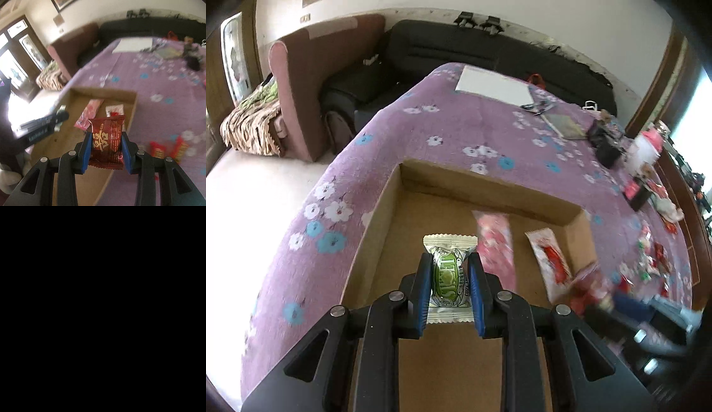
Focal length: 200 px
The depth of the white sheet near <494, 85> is 389 millimetres.
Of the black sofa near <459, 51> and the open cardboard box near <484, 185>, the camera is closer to the open cardboard box.
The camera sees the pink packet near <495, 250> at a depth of 150 millimetres.
